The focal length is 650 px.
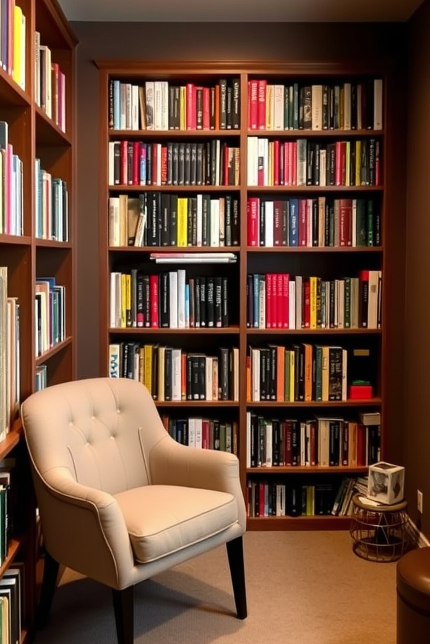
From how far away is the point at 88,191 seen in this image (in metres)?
3.22

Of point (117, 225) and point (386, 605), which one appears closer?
point (386, 605)

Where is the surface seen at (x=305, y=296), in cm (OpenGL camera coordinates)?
(46, 13, -326)

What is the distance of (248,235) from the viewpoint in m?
3.20

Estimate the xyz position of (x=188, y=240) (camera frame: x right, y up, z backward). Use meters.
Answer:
(-0.13, 0.41, -3.21)

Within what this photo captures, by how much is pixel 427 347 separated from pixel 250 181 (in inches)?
45.7

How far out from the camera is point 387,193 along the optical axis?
10.4 feet

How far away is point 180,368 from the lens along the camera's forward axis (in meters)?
3.26

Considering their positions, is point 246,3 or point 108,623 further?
point 246,3

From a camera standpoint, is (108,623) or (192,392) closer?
(108,623)

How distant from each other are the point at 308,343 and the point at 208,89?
4.59 ft

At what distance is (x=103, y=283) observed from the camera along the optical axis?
3242mm

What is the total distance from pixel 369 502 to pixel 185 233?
1537mm

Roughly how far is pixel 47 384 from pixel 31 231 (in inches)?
40.0

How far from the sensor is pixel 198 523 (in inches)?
88.6

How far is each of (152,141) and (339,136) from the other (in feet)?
3.19

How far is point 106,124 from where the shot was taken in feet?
10.4

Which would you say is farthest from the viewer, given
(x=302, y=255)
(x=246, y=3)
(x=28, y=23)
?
(x=302, y=255)

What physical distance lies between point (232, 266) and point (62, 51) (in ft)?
4.46

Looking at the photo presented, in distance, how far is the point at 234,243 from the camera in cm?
323

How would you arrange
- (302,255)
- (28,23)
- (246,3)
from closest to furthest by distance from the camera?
(28,23), (246,3), (302,255)

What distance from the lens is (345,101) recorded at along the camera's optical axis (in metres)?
3.16

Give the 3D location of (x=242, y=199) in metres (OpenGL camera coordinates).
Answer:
(0.13, 0.60, -3.16)
